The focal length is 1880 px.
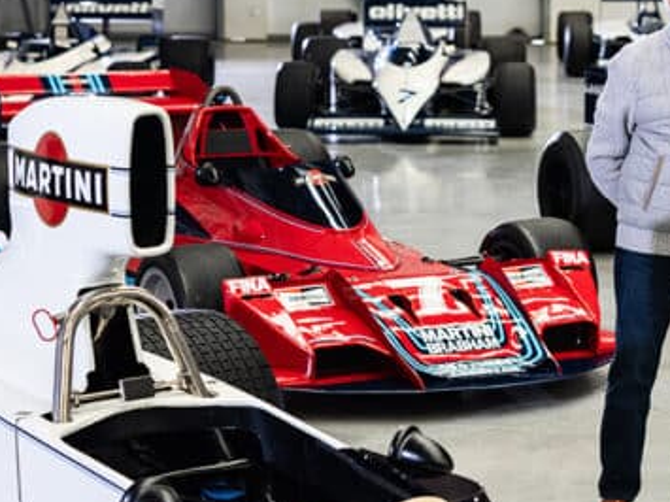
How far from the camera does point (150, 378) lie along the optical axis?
409cm

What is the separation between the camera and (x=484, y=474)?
6193 mm

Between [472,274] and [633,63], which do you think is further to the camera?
[472,274]

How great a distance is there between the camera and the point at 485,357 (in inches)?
274

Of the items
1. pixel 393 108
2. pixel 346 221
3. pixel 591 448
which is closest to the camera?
pixel 591 448

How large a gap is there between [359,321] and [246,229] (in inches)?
59.1

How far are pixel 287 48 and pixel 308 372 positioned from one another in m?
22.4

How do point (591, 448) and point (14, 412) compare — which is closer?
point (14, 412)

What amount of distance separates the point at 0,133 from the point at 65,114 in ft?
26.6

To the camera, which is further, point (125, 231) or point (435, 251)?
point (435, 251)

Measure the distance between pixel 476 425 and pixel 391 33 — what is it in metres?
10.8

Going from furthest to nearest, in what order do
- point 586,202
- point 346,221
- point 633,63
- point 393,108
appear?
point 393,108 → point 586,202 → point 346,221 → point 633,63

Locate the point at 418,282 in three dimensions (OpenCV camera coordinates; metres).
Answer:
(0.32, 0.12, 7.30)

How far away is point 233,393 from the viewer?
13.6ft

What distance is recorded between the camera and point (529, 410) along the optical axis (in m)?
7.05

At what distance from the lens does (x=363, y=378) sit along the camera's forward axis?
6.92 metres

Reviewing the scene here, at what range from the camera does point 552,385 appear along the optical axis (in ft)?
24.3

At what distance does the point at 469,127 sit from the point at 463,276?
8.37 metres

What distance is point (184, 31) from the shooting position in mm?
31277

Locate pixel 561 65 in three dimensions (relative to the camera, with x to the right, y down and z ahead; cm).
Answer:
(307, -252, 2534)

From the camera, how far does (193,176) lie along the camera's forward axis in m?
8.63

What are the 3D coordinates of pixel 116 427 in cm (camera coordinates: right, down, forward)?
(-45, 37, 393)

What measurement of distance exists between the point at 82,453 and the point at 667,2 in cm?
239
